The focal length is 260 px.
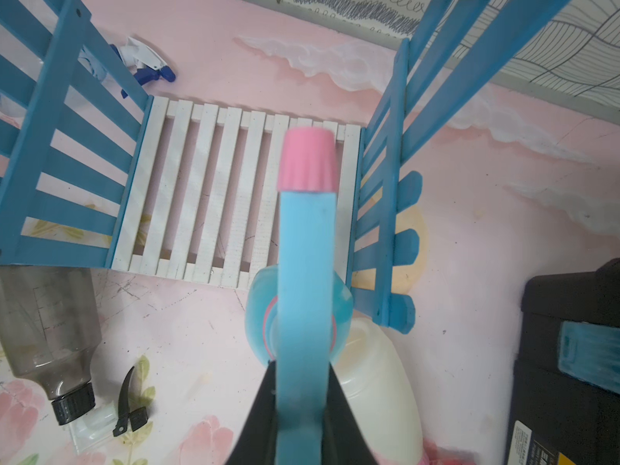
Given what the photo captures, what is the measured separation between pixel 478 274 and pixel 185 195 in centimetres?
37.5

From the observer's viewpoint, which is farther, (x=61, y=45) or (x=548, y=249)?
(x=548, y=249)

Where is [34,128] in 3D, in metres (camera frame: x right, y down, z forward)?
(-0.206, -0.072, 0.181)

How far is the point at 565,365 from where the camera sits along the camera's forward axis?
0.839 feet

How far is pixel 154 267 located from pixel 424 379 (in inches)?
13.30

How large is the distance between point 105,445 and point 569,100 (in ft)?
2.430

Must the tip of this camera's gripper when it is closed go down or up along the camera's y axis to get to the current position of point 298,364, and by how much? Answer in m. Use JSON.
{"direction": "up", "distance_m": 0.018}

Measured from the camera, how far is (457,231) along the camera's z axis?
0.346m

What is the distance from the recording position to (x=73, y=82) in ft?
0.695

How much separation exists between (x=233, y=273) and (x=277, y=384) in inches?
9.73

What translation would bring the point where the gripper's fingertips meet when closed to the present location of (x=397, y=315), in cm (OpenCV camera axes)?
(5.8, -0.2, 6.7)

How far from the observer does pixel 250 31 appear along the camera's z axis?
1.216 feet

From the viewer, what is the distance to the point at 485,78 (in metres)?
0.118

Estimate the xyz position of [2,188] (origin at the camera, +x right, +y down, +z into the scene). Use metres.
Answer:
(-0.214, -0.028, 0.168)

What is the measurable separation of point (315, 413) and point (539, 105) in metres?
0.498

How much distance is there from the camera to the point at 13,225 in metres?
0.177

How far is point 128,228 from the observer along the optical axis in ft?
0.973

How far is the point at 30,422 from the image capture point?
27.7 centimetres

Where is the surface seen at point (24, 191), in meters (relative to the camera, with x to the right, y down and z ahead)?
(-0.211, -0.028, 0.180)

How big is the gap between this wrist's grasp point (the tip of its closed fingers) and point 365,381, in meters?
0.158

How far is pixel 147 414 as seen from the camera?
0.287m

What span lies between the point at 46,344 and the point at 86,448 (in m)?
0.108

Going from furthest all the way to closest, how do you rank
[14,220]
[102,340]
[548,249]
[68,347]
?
[548,249]
[102,340]
[68,347]
[14,220]

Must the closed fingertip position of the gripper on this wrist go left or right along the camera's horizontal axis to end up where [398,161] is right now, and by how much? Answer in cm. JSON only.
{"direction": "right", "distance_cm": 7.0}

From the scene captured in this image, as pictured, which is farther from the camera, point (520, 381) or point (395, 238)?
point (520, 381)

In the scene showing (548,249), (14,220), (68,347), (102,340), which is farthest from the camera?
(548,249)

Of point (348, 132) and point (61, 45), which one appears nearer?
point (61, 45)
